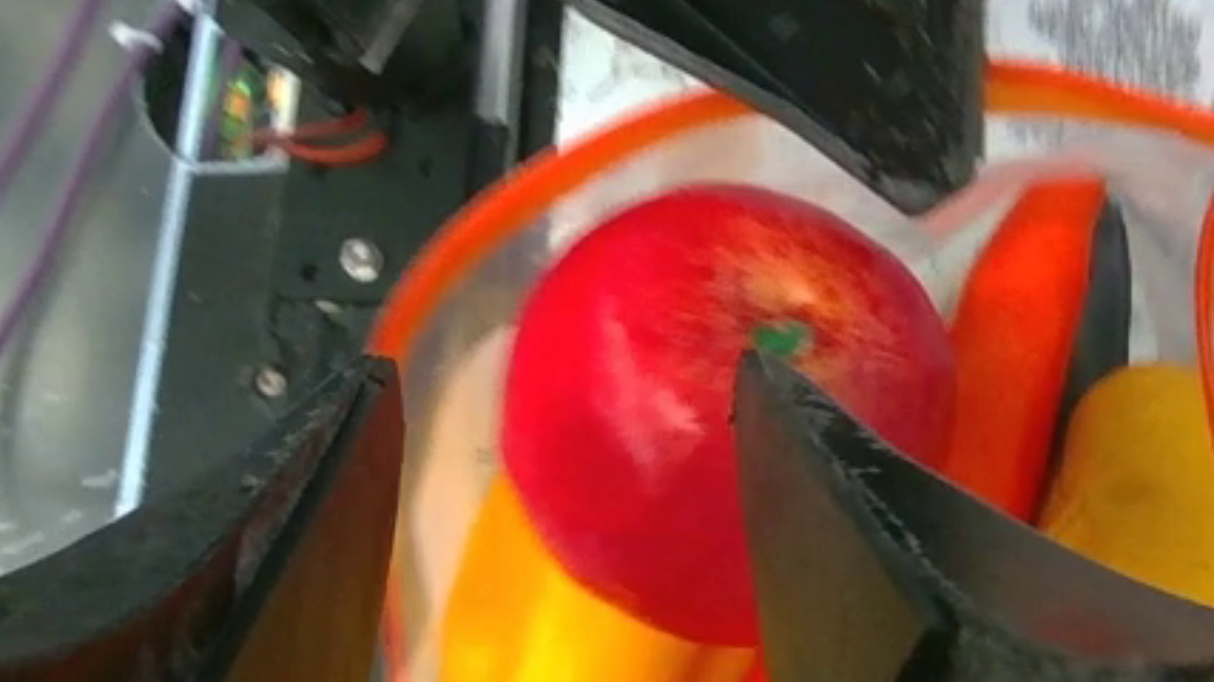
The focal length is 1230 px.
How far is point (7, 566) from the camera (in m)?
0.431
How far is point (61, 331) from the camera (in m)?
0.458
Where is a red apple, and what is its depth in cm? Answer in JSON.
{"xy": [723, 271], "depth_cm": 18.3}
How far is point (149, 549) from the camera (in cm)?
8.7
